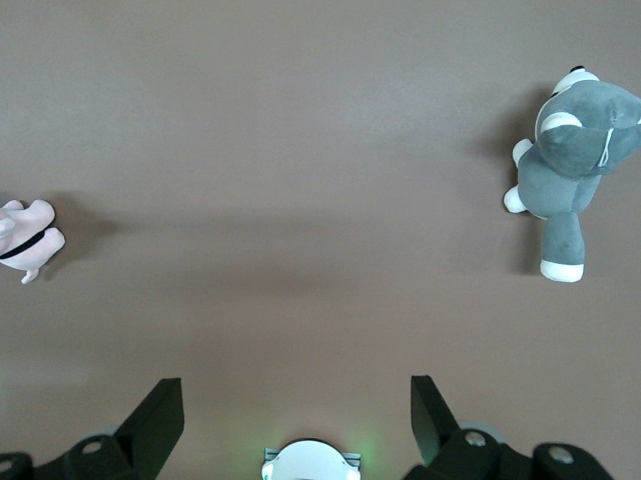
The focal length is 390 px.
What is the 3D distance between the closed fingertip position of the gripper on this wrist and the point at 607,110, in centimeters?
47.6

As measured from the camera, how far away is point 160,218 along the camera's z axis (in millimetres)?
655

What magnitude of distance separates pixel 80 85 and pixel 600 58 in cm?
79.2

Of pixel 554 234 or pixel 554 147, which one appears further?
pixel 554 234

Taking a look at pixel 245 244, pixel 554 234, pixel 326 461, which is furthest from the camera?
pixel 326 461

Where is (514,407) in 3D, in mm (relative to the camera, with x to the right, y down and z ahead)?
(341, 296, 684)

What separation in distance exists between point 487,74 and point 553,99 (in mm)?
129

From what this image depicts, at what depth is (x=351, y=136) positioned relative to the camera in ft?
1.983

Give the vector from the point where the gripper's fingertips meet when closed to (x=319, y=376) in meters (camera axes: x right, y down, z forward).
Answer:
(0.006, 0.184, 0.534)

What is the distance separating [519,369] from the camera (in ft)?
2.190

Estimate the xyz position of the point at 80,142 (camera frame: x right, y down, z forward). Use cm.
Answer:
(-40.1, -16.4, 63.6)

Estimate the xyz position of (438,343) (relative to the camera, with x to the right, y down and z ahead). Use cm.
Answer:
(19.9, 17.6, 66.8)

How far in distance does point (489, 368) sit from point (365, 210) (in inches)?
13.92

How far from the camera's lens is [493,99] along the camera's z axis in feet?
1.894

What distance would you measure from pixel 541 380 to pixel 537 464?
686 millimetres

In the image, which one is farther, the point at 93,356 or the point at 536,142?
the point at 93,356

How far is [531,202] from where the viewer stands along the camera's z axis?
55.6 centimetres

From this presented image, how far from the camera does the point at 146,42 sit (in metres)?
0.595

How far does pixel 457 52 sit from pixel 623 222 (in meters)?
0.371

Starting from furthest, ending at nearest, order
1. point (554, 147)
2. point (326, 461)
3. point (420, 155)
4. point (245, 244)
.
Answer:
point (326, 461), point (245, 244), point (420, 155), point (554, 147)

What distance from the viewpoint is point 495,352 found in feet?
2.179

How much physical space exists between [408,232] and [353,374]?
0.898 feet

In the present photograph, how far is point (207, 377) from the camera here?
71.5 cm

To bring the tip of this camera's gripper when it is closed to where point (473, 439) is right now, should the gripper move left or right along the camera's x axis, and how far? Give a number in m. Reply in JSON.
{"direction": "right", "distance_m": 0.051}

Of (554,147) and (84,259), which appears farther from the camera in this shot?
(84,259)

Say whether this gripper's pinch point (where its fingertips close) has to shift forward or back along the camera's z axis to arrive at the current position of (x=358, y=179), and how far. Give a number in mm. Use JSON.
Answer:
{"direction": "forward", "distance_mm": 454}

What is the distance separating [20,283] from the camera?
2.291 ft
